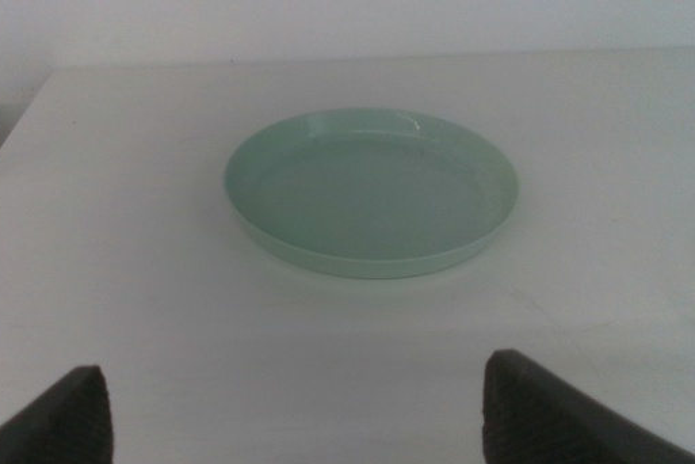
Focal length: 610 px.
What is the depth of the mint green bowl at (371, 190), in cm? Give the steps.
Physical span ≈ 18.4 cm
Opposite edges: (226, 193), (516, 193)
Span in pixels = 516 − 226 = 290 px
Distance from the camera = focal length × physical span / span in pixels = 610 × 18.4 / 290 = 38.7 cm
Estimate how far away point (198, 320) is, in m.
0.32
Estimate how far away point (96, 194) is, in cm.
42.3
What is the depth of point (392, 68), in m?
0.59
